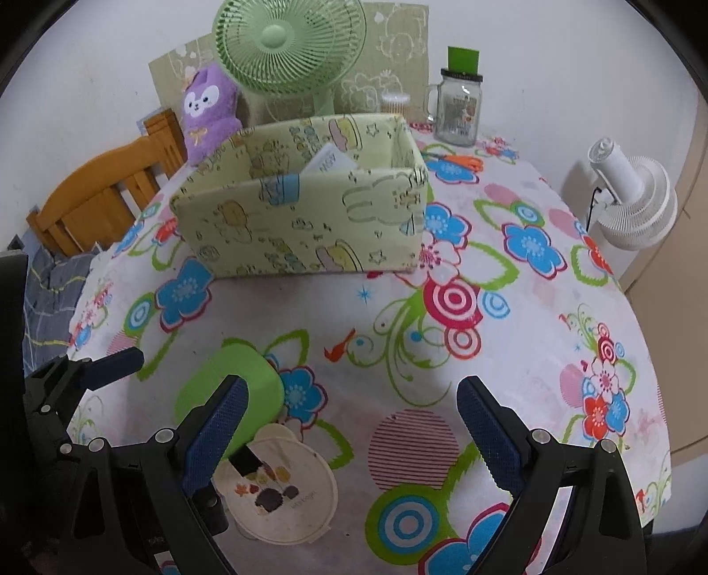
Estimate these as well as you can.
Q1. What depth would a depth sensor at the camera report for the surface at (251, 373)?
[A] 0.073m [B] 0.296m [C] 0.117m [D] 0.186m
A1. [D]

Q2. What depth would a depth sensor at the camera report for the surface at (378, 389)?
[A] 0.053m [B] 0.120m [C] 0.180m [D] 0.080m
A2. [C]

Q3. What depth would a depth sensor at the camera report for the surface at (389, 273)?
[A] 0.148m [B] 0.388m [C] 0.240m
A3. [C]

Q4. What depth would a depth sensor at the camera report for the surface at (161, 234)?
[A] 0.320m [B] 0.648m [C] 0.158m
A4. [A]

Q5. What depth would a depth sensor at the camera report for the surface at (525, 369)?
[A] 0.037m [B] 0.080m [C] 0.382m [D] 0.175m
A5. [D]

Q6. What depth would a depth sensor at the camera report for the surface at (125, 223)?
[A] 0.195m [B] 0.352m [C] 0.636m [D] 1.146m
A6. [C]

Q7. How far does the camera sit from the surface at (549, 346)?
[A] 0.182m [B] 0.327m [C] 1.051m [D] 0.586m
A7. [A]

